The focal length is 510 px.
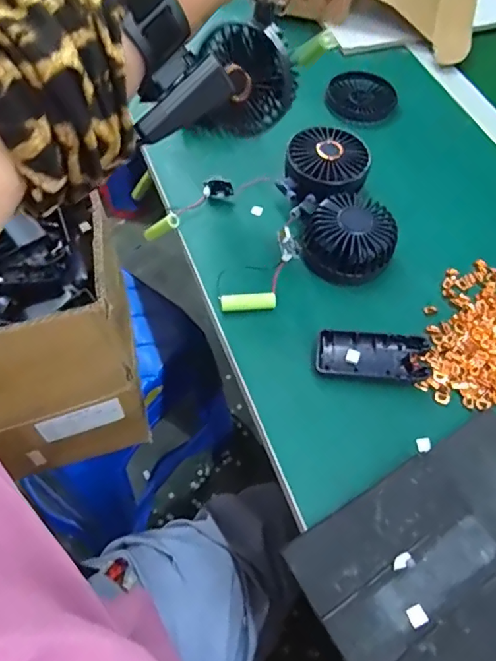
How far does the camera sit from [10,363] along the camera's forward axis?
39.5 centimetres

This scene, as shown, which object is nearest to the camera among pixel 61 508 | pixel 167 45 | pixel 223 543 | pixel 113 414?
pixel 167 45

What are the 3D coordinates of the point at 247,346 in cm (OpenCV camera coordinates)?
(0.0, 1.5, 47.9)

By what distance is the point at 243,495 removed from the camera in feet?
2.337

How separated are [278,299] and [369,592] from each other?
0.821 feet

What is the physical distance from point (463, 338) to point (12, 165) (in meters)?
0.383

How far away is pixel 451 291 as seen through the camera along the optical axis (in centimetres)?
49.0

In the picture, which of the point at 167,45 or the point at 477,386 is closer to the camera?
the point at 167,45

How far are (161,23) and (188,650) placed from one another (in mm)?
511

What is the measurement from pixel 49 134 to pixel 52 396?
0.855 ft

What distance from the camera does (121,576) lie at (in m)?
0.503

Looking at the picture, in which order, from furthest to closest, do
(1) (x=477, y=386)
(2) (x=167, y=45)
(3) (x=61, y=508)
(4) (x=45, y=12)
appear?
(3) (x=61, y=508) → (1) (x=477, y=386) → (2) (x=167, y=45) → (4) (x=45, y=12)

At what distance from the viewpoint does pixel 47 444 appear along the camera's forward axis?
1.722 ft

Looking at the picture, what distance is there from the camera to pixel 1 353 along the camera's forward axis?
1.254 feet

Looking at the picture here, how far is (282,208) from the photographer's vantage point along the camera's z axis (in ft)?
1.767

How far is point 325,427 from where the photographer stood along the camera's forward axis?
18.35 inches

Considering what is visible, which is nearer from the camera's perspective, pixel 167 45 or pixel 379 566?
pixel 167 45

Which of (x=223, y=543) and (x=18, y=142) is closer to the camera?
(x=18, y=142)

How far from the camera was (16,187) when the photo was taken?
283 millimetres

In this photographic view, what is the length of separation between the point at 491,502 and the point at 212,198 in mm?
378

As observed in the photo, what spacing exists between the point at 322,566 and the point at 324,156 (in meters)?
0.381

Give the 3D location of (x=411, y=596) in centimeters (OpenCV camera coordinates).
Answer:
(11.0, 17.8, 34.4)

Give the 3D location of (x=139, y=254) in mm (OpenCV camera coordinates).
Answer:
(-298, -210, 1406)
